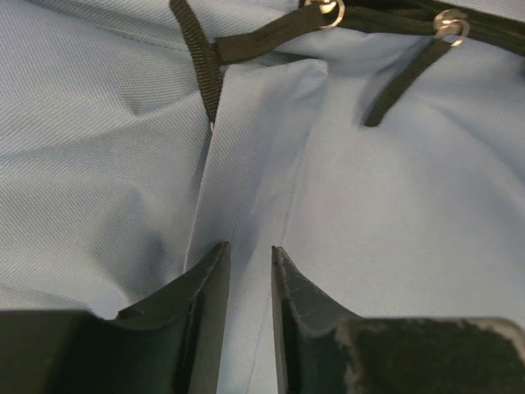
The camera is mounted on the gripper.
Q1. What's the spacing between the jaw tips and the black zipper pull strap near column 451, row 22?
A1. It's 12.8 cm.

